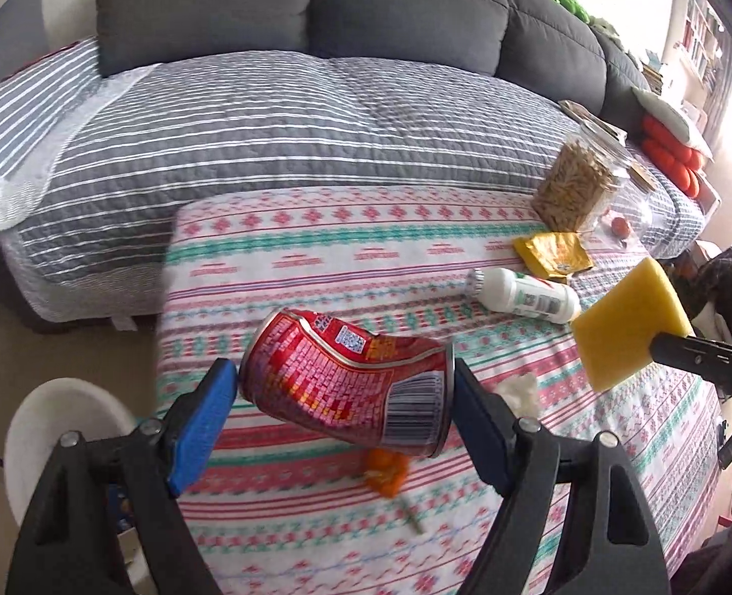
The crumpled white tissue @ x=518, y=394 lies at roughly 19.9cm from the camera.
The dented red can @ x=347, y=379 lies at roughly 11.5cm from the camera.
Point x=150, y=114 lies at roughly 27.3cm from the camera.
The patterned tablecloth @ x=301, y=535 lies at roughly 14.0cm from the camera.
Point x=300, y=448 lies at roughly 17.3cm from the camera.
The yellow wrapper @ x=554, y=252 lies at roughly 30.6cm from the camera.
